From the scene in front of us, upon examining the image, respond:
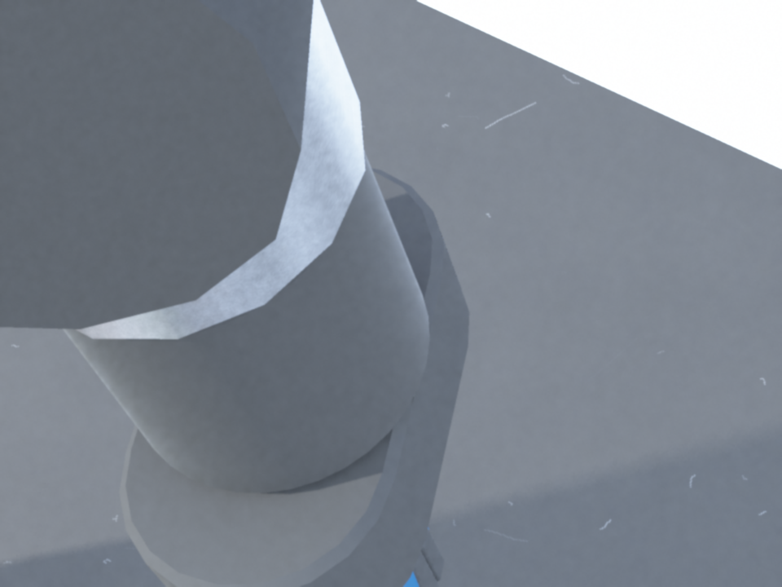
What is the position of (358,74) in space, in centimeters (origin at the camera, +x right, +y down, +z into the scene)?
(-1.7, -11.0, 82.9)

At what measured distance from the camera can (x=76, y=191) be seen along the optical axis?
20.9 centimetres

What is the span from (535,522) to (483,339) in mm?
92

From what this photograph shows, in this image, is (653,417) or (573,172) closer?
(653,417)

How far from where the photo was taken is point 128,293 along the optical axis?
228 mm

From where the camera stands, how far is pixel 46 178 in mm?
206

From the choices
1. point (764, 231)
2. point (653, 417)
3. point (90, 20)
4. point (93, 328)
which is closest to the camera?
point (90, 20)

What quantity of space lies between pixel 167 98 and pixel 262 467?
127 mm

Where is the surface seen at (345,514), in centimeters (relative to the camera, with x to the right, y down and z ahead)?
(-0.9, 4.2, 31.2)

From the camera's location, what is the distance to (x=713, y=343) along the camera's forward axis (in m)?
0.743

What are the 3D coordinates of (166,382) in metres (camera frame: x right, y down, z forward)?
(-0.038, 0.015, 0.282)

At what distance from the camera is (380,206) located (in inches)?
11.61

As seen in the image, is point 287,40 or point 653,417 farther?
point 653,417

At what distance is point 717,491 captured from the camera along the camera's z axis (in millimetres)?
703

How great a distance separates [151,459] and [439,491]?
1.256 feet

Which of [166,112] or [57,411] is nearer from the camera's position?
[166,112]

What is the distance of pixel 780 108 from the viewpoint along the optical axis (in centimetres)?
188.9

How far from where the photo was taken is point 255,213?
211 mm

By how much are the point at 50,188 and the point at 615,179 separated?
60.6 cm

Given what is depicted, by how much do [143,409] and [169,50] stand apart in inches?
4.84

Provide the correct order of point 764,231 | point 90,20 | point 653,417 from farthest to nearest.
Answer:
point 764,231 → point 653,417 → point 90,20

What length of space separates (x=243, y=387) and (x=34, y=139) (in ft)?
0.303

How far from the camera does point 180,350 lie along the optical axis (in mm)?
272
